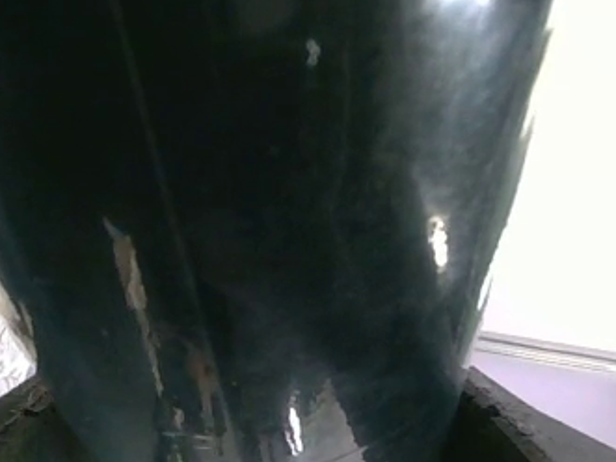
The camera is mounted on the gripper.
Input: depth from camera for pixel (x=456, y=433)
(in metres) Format: JSON
Output: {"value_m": 0.126}
Input: Pixel (x=468, y=386) and pixel (x=200, y=217): which one is nearer to the camera? Format: JSON
Output: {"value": "pixel (x=200, y=217)"}
Input: Give me the direct distance from pixel (x=468, y=386) to pixel (x=200, y=217). (in metres) Format: JSON
Output: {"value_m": 0.074}
Input: depth of pixel (x=579, y=461)
(in metres) Format: JSON
Output: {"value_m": 0.090}
